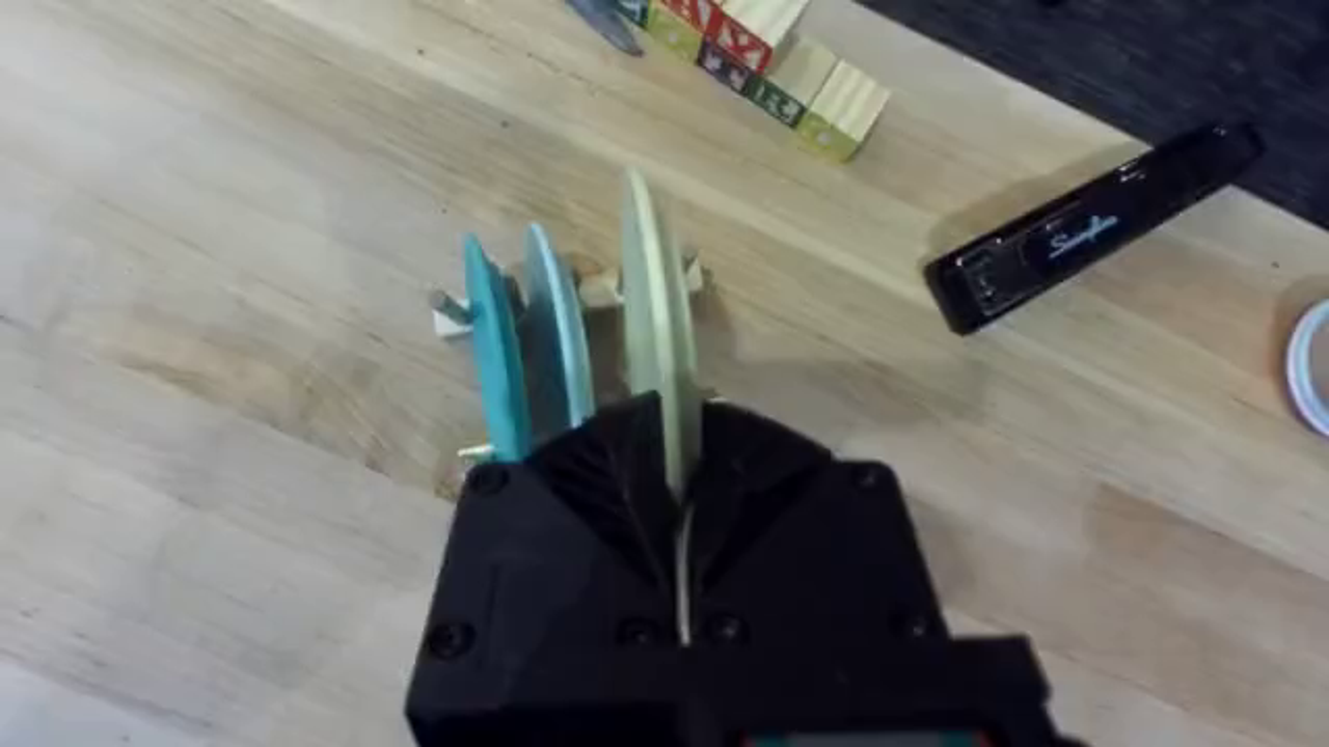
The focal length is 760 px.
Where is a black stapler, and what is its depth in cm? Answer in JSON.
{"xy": [1091, 231], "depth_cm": 33.6}
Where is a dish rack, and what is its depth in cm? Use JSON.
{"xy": [453, 312], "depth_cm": 32.0}
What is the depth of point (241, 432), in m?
0.35
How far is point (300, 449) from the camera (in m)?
0.35
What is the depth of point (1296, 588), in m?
0.40
